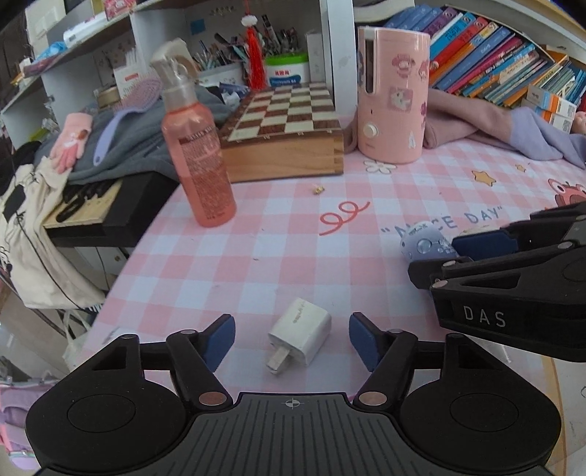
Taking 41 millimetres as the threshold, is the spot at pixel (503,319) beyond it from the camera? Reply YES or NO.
YES

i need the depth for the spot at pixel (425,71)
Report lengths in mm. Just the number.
221

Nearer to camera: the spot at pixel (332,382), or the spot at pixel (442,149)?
spot at pixel (332,382)

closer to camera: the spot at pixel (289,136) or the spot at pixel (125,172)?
spot at pixel (289,136)

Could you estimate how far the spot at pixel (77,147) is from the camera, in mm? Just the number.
354

